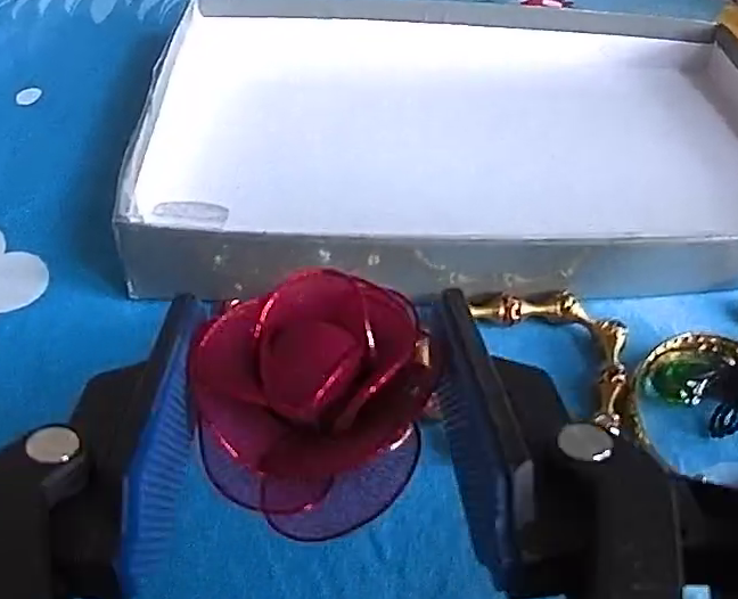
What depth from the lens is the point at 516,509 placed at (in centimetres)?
8.0

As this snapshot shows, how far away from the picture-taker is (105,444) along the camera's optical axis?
0.085m

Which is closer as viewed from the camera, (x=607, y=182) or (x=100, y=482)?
(x=100, y=482)

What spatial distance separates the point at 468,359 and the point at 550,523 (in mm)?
32

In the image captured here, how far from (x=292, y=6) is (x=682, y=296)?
0.729 ft

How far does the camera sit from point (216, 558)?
0.165 metres

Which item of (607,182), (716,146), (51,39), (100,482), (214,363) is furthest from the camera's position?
(51,39)

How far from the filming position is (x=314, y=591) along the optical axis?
0.532ft

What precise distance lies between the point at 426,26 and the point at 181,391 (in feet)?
0.896

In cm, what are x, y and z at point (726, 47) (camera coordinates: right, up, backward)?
(20.1, 12.8, -33.6)

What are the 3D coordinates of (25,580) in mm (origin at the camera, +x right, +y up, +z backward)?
(-33, -30, -60)

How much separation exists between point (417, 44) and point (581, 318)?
173 millimetres

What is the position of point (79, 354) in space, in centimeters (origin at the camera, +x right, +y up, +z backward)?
(-8.7, -2.0, -20.1)

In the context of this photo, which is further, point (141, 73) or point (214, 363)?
point (141, 73)

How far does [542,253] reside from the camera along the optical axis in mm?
213

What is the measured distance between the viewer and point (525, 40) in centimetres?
33.2

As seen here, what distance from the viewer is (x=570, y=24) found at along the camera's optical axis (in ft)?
1.097

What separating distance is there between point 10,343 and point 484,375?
0.161 metres

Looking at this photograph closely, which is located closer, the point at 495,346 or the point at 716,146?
the point at 495,346

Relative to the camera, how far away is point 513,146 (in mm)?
288

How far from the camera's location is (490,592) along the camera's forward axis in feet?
0.540

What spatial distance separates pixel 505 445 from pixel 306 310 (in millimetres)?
40

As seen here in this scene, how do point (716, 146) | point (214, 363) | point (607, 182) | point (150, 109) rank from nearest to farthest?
point (214, 363)
point (150, 109)
point (607, 182)
point (716, 146)
